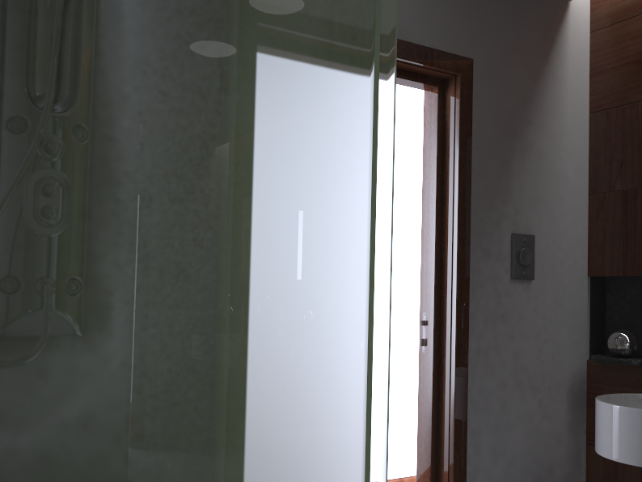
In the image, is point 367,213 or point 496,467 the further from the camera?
point 496,467

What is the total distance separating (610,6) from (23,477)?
259 cm

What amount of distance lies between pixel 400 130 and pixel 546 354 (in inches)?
80.4

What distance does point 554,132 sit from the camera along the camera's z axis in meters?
2.66

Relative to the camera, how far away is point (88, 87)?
3.49ft

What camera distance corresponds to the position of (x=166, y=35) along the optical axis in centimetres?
113

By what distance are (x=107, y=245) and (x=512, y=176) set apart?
1.79 m

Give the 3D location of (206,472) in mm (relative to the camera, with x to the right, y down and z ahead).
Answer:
(-180, 364, 1124)

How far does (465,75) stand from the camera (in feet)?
8.02

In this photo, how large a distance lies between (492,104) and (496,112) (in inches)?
1.3

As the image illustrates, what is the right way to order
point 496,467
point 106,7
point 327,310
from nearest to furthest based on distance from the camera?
1. point 106,7
2. point 327,310
3. point 496,467

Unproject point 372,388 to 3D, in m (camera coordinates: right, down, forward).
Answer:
(0.09, 0.27, 1.29)

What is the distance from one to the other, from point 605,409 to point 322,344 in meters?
1.30

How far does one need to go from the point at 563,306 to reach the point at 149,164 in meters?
1.96

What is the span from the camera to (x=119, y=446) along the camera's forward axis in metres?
1.06

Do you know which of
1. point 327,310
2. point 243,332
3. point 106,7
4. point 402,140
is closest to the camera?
point 106,7

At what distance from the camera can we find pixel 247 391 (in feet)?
3.83

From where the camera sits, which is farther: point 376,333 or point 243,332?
point 376,333

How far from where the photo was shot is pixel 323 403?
4.06ft

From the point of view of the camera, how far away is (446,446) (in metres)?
2.37

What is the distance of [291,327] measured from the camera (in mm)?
1214

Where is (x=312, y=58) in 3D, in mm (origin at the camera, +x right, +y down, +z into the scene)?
(-14, -318, 1263)

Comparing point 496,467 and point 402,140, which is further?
point 402,140
